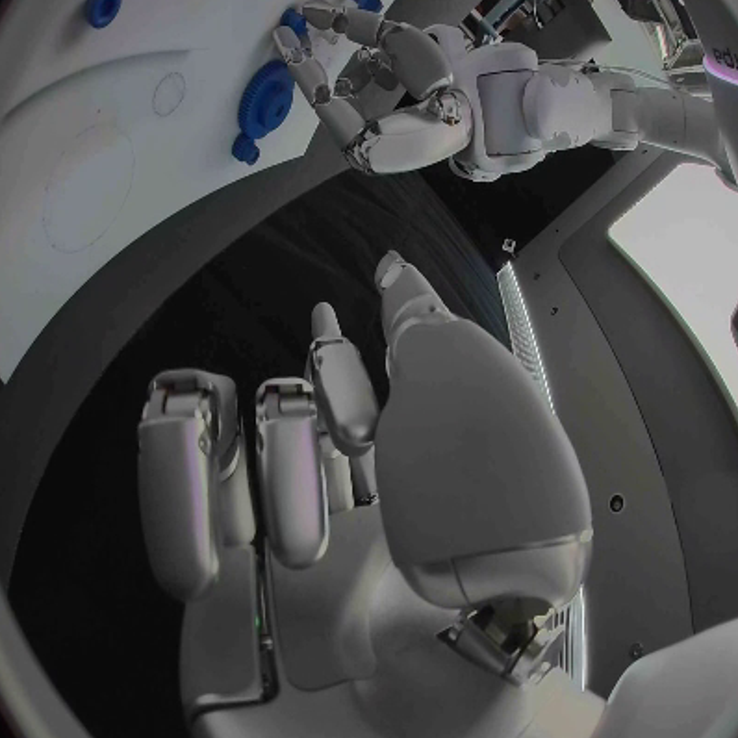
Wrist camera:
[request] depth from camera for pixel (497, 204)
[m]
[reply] 2.350m
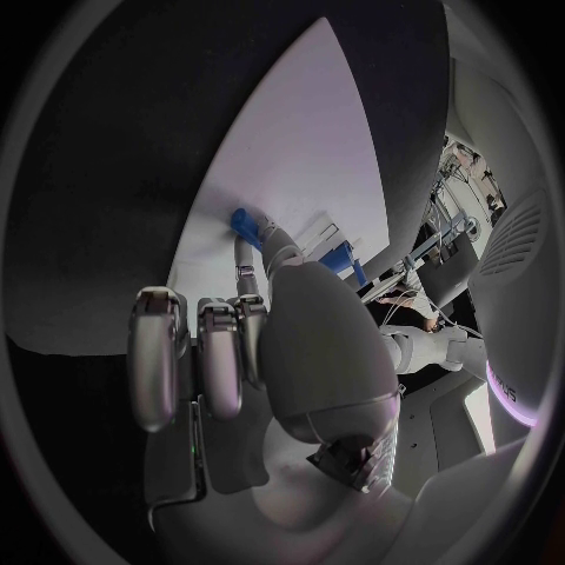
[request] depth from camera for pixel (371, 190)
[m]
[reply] 0.149m
